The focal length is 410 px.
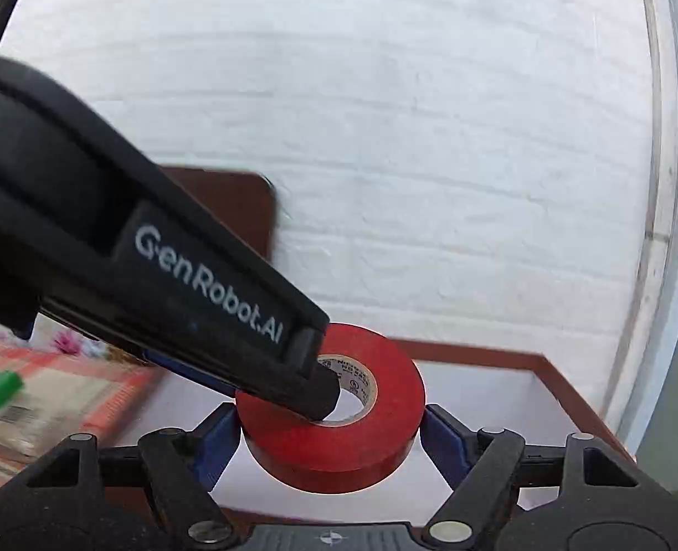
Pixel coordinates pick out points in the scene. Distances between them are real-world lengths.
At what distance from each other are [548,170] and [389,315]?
0.263m

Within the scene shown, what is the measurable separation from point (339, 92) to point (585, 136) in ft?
1.008

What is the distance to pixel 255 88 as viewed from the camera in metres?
0.434

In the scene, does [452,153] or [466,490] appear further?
[452,153]

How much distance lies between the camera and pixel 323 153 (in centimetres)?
44.4

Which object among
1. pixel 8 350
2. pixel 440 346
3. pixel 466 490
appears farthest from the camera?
pixel 8 350

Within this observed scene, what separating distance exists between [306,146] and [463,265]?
0.222 metres

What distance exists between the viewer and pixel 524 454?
82 mm

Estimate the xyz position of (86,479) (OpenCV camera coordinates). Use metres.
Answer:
(-0.049, 0.038, 0.061)

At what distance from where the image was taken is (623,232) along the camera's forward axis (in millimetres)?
446

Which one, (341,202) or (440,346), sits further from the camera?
(341,202)

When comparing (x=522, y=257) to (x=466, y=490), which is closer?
(x=466, y=490)

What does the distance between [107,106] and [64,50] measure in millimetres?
140

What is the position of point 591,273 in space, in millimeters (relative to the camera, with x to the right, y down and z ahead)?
(323, -9, 456)

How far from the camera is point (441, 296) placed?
0.465 metres

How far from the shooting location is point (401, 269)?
46.2cm

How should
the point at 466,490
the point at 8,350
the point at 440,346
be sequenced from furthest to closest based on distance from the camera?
the point at 8,350
the point at 440,346
the point at 466,490

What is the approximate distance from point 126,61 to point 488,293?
0.539 meters

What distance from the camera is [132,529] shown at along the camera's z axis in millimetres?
49

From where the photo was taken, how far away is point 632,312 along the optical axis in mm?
454

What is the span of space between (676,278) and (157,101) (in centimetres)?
70.0

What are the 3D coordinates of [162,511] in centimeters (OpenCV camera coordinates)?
(-3.1, 4.1, 5.8)

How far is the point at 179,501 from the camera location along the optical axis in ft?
0.199
